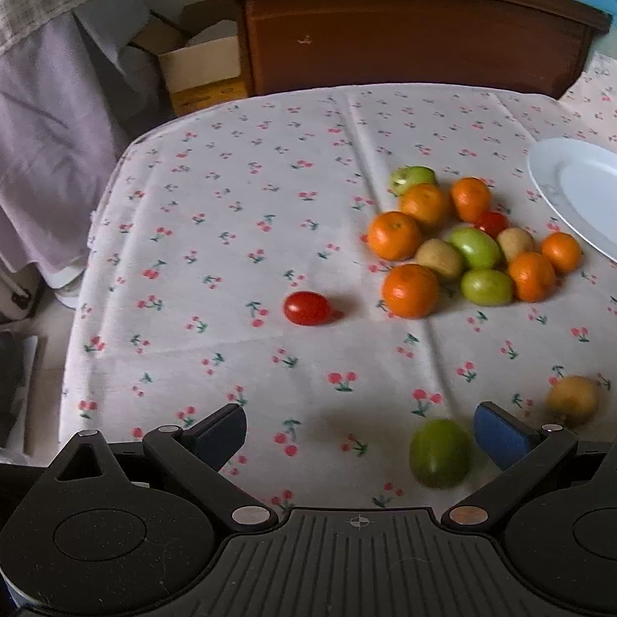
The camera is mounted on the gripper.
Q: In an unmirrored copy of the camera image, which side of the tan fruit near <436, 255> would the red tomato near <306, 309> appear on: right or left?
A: Left.
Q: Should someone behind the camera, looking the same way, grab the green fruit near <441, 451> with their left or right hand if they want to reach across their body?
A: Left.
